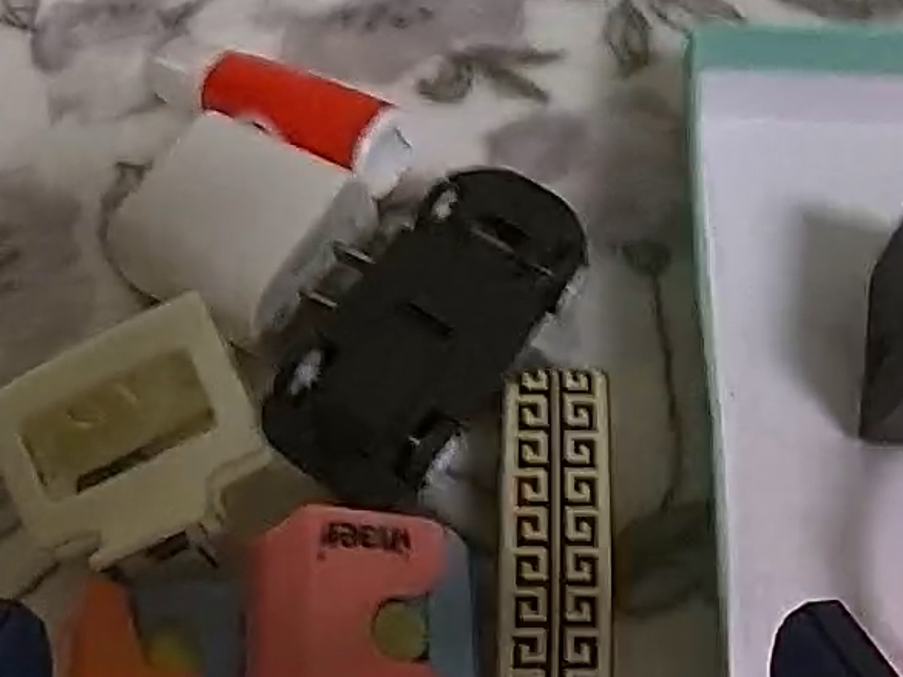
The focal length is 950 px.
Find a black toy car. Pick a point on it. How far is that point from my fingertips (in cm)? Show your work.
Where the fingertips would meet: pixel (411, 610), depth ≈ 12.9 cm
Black toy car: pixel (420, 343), depth ≈ 17.1 cm
Forward = object depth - fingertip depth = 17.1 - 12.9 = 4.2 cm
Right of the fingertips ≈ 0.2 cm
Down from the fingertips ≈ -3.8 cm
Total distance = sqrt(forward^2 + right^2 + down^2) = sqrt(4.2^2 + 0.2^2 + (-3.8)^2) = 5.7 cm
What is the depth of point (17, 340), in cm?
21.6
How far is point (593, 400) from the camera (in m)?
0.173
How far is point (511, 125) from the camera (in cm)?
22.1
